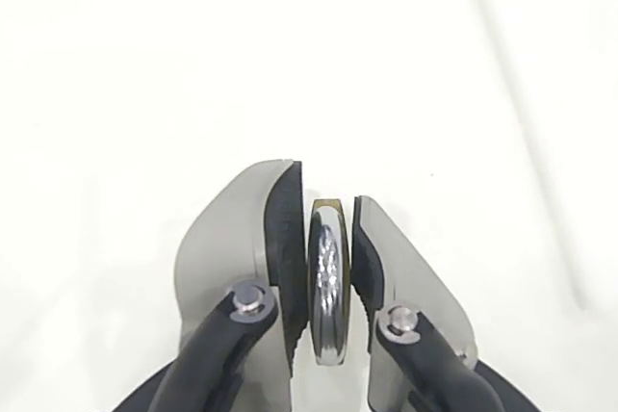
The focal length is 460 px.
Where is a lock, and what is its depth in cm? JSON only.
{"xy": [325, 278], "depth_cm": 10.6}
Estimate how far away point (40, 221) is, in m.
0.15
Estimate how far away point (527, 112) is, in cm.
16.5
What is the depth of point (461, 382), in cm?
7.8
